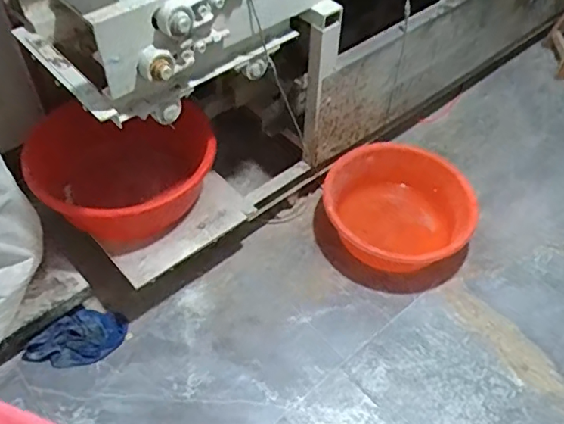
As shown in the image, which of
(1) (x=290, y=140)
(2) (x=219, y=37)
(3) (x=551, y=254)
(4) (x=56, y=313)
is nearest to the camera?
(2) (x=219, y=37)

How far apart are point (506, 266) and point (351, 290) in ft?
1.403

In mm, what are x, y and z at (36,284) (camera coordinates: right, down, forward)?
(-568, 167, 1288)

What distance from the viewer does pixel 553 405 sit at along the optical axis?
1.283 metres

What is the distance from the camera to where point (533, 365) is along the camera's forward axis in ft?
4.380

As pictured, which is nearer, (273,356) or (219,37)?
(219,37)

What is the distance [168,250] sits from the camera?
1.320 m

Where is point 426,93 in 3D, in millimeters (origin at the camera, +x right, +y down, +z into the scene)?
(435, -357, 1681)

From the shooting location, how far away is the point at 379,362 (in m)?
1.347

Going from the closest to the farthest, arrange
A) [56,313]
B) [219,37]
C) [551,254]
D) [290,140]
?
[219,37], [56,313], [551,254], [290,140]

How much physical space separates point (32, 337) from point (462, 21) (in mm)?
1427

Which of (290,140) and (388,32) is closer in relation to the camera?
(388,32)

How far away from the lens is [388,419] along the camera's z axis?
1268 millimetres

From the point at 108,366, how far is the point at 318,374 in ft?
1.613

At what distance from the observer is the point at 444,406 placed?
128.4 cm

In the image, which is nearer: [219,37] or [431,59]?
[219,37]

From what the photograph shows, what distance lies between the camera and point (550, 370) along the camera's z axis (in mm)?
1332

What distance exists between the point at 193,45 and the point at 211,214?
1.585ft

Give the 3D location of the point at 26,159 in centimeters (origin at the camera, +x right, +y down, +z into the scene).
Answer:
(-63.1, -13.0, 137.7)

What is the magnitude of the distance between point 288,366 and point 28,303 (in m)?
0.618

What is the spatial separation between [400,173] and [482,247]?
301 millimetres

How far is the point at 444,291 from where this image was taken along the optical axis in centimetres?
146.7

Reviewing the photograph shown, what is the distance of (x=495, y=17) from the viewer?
5.687 ft
